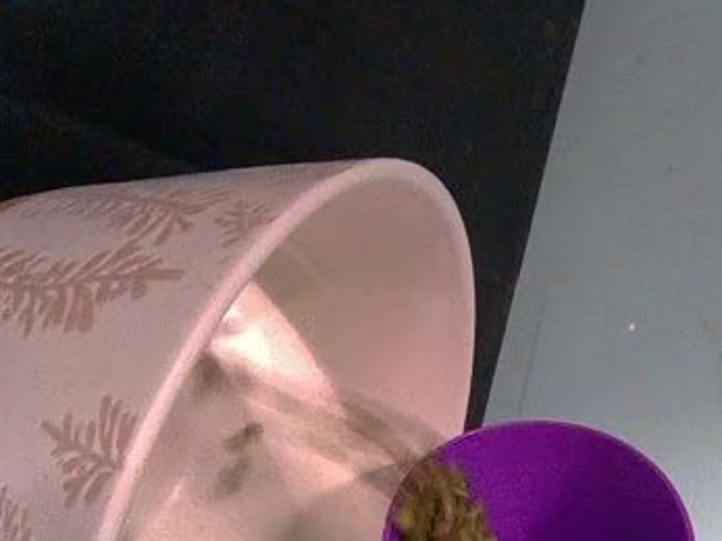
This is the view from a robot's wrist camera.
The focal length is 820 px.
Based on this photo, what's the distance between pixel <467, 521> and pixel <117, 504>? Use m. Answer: 0.079
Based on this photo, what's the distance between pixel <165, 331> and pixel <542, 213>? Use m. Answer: 0.737
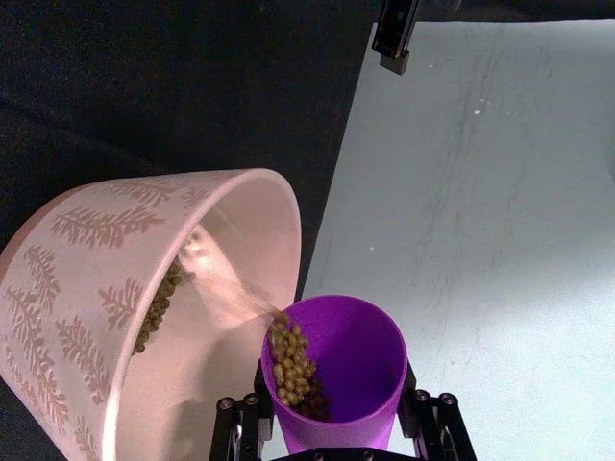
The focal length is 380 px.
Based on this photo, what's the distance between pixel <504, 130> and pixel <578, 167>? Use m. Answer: 0.150
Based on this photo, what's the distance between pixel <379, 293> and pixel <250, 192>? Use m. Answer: 0.658
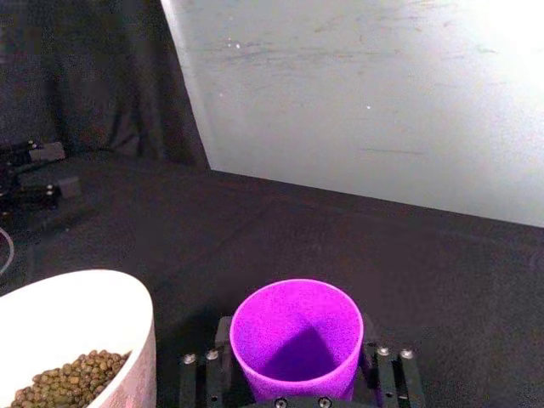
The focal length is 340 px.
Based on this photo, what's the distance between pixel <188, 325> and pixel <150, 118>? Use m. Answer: 0.744
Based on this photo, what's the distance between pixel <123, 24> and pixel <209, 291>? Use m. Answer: 0.732
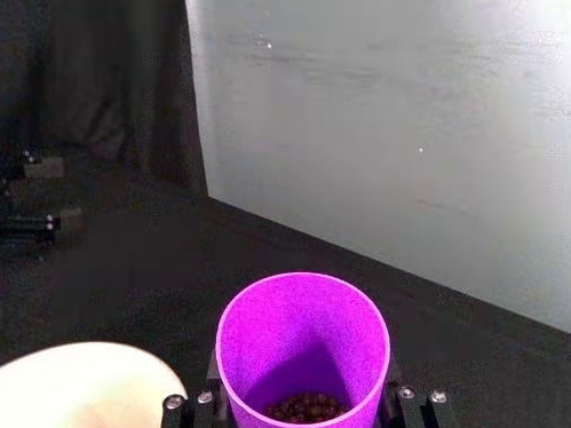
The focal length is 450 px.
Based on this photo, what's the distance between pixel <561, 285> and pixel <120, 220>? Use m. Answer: 0.646
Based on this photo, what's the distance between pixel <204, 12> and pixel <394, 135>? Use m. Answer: 0.481
